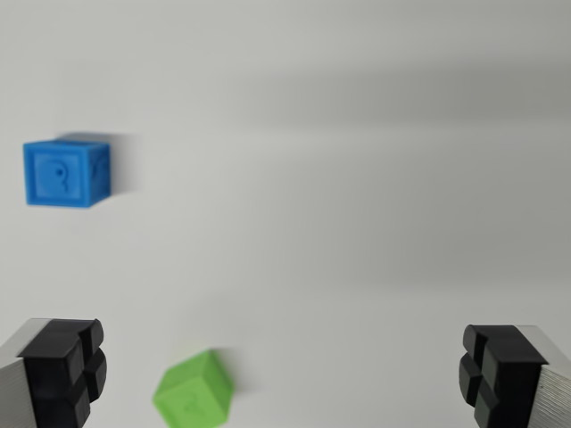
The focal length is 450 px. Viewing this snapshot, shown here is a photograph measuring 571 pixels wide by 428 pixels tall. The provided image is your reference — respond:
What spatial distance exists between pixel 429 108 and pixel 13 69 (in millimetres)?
387

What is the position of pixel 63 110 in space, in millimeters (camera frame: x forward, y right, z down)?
(426, -214, -99)

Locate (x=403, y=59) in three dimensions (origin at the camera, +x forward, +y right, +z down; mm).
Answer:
(417, 102, -144)

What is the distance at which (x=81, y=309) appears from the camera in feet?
1.53

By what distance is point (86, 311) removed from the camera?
467 mm

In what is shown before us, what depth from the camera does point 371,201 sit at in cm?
44.4

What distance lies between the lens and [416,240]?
1.484 ft

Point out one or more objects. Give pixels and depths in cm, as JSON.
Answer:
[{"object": "blue block", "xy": [67, 172], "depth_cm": 38.8}, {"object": "green block", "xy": [194, 392], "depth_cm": 43.1}]

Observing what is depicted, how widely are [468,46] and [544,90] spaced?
8.3cm

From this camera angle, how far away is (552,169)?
43.8 centimetres

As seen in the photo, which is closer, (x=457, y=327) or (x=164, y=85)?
(x=164, y=85)

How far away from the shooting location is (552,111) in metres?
0.43

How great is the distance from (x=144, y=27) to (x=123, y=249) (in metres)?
0.21

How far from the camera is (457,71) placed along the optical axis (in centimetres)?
41.9

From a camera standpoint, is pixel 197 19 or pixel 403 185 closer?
pixel 197 19

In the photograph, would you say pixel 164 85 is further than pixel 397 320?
No

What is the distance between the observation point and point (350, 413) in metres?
0.49

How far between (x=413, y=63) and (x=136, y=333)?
0.38 meters
